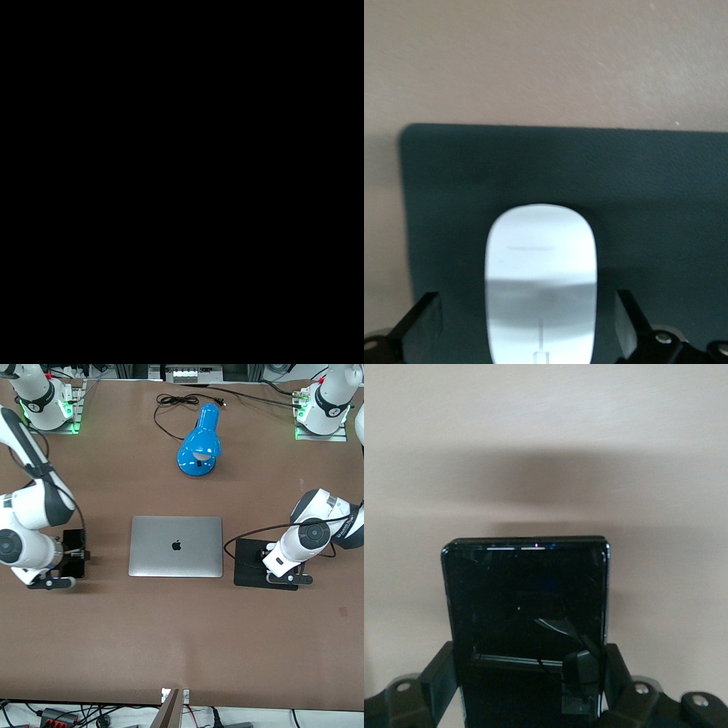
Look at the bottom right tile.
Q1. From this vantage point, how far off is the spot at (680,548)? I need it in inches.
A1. Maybe 7.2 in.

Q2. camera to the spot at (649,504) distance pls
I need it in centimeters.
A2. Close to 17.5 cm.

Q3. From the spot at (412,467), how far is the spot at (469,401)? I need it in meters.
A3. About 0.053 m, straight-line.

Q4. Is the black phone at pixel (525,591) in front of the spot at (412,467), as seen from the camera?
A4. Yep

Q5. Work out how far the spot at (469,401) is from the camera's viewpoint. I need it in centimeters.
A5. The spot at (469,401) sits about 16.5 cm away.

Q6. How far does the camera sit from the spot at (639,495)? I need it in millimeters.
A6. Looks like 174 mm.

